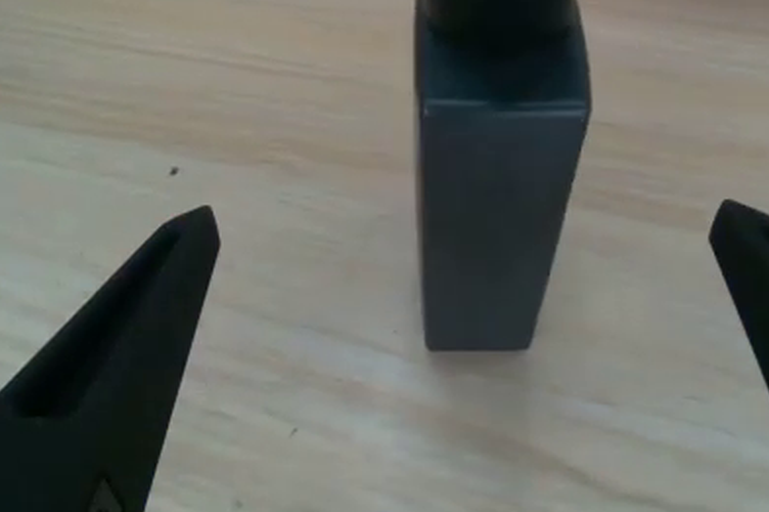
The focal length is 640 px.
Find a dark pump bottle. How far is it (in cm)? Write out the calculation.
Location: (499, 40)
Edge pixels: (418, 124), (586, 125)
Size in pixels = sqrt((586 - 418)**2 + (125 - 124)**2) = 168 px
Actual size ~ 3.2 cm
Distance from the camera = focal length * actual size / size in pixels = 640 * 3.2 / 168 = 12.2 cm
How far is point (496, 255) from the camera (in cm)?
15.5
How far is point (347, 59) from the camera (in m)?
0.286
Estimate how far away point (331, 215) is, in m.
0.234
